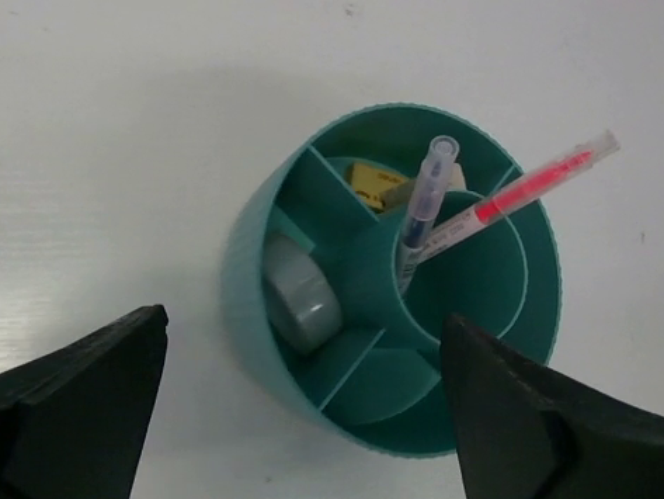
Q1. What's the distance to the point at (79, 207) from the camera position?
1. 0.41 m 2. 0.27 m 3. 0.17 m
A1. 2.

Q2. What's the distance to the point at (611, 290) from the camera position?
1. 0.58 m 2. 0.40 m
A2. 2.

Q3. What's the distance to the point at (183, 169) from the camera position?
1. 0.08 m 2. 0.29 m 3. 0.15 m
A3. 2.

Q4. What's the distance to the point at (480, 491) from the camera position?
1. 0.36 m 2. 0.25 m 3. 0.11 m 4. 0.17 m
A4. 3.

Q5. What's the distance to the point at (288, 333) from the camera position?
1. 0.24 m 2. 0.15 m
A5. 1.

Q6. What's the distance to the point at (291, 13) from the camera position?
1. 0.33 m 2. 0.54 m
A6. 1.

